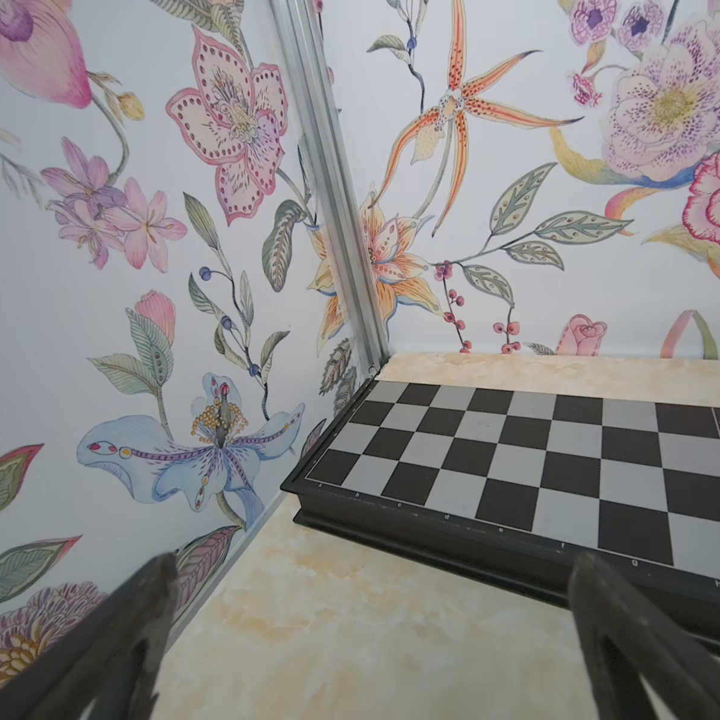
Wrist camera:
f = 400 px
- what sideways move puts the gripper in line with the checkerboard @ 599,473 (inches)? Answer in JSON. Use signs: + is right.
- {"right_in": 5.9}
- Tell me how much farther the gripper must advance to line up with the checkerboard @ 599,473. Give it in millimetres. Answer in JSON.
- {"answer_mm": 146}
